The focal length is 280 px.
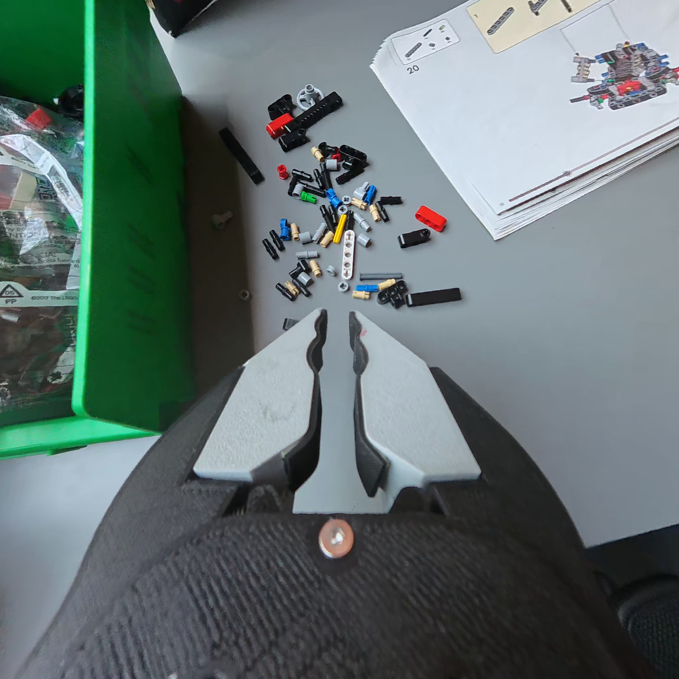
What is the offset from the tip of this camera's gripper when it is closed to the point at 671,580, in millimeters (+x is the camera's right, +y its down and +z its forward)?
(222, 176, 38)

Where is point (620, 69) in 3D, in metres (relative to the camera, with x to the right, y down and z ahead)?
(0.227, -0.218, 0.230)

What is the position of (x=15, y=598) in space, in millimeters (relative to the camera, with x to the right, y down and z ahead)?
(-208, 166, 183)

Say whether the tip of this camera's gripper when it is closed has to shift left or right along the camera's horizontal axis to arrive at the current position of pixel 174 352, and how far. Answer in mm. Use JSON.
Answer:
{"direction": "left", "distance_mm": 101}

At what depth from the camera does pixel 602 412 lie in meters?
0.192

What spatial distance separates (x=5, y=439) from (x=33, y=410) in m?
0.022

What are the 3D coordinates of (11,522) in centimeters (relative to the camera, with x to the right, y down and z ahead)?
(-22.0, 12.2, 19.1)

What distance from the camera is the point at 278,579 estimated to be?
0.045 m

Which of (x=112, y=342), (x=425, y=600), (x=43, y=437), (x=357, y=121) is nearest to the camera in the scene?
(x=425, y=600)

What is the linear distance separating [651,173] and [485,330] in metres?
0.185

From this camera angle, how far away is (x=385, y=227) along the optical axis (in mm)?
221

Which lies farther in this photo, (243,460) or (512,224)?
(512,224)

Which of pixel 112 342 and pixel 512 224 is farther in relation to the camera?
pixel 512 224

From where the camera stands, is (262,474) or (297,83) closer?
(262,474)

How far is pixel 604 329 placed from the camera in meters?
0.202

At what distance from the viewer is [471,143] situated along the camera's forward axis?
0.752ft

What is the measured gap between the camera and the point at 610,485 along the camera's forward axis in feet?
0.604

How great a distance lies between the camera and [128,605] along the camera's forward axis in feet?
0.139

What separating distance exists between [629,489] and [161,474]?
265 millimetres

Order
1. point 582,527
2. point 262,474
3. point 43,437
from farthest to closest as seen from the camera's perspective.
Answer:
point 582,527
point 43,437
point 262,474

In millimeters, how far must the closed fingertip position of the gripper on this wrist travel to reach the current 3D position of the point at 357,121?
189

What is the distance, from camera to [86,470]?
196mm

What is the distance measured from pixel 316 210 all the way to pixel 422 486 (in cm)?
21.4

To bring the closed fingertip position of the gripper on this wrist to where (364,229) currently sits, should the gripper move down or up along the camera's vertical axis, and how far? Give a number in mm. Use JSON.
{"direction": "up", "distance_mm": 70}

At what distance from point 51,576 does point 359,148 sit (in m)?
0.374

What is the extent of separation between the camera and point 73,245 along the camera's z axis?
0.530 ft

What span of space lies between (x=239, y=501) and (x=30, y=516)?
24.3 centimetres
